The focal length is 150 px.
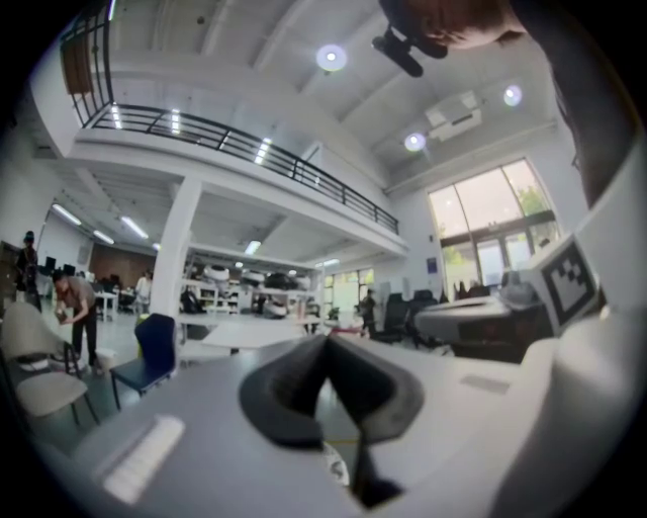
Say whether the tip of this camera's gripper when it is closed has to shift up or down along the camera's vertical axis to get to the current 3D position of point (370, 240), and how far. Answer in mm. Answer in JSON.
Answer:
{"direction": "up", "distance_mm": 454}

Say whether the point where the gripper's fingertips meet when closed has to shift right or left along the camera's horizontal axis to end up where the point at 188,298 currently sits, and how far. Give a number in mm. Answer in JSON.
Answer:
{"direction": "left", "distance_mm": 1712}

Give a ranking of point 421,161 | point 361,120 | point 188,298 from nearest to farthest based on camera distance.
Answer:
point 188,298 → point 361,120 → point 421,161

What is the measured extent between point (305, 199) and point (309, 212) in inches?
8.44

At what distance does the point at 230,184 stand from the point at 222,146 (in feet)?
2.784

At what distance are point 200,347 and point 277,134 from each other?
17.670 ft

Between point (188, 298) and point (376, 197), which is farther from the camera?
point (376, 197)

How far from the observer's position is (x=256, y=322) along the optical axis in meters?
1.654

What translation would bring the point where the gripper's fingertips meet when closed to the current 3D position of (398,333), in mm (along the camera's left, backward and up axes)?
(-1107, -1929, -1074)

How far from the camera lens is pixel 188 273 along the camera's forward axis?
1567 mm

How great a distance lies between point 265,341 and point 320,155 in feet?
12.126

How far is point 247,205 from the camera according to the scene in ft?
7.577

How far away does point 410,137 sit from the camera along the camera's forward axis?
9.303 ft

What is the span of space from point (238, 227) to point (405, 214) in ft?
15.688

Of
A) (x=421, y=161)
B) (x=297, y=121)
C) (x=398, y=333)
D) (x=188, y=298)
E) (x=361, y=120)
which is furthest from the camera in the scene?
(x=421, y=161)

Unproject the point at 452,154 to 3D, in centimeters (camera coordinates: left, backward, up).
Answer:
(-369.1, -310.6, 304.8)

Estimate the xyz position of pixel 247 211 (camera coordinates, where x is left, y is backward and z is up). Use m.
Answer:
(1.395, -2.484, 0.845)

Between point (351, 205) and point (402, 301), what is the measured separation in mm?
2328

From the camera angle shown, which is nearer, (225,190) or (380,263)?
(225,190)

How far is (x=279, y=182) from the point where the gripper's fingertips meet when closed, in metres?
2.172

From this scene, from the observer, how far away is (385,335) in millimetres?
2148

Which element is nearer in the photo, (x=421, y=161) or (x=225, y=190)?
(x=225, y=190)

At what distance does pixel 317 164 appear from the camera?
3.112 metres

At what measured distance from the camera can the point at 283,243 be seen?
395.5 centimetres

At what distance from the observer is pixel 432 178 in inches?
150.93

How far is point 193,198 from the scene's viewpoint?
1.292 meters

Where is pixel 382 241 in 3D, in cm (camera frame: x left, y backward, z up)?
(-135.3, -343.6, 42.0)
